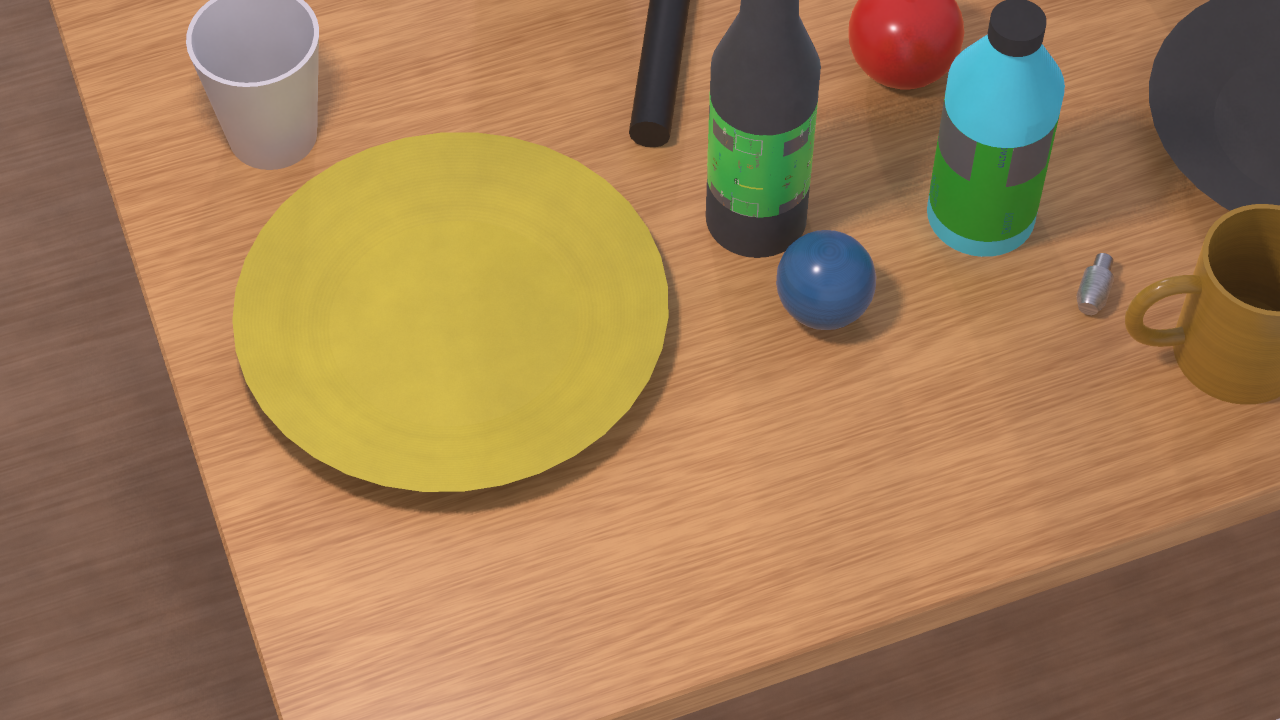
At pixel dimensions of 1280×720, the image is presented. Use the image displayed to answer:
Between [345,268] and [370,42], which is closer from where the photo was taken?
[345,268]

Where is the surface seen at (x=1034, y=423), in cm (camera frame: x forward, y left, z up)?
(136.9, -22.1, -3.6)

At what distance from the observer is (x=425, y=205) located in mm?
1443

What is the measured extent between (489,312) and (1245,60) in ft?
1.627

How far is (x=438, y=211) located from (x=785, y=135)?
0.227 metres

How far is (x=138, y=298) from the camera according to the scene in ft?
7.415

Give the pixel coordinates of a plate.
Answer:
(450,312)

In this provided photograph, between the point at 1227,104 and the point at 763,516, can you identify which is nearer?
the point at 763,516

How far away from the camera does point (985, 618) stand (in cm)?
207.8

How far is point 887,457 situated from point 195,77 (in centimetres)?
49.4

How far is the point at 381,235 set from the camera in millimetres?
1434

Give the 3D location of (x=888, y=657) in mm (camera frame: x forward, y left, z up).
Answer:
(2058, -209, -251)

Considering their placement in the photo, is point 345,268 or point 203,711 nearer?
point 345,268

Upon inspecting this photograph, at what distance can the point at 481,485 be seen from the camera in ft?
4.339

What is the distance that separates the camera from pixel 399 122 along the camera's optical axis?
1487 mm

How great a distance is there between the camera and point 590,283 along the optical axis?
1.412m

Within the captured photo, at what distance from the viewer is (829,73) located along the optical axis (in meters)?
1.507

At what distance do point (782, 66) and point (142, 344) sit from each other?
3.548 ft

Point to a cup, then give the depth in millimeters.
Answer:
[259,53], 1461 millimeters
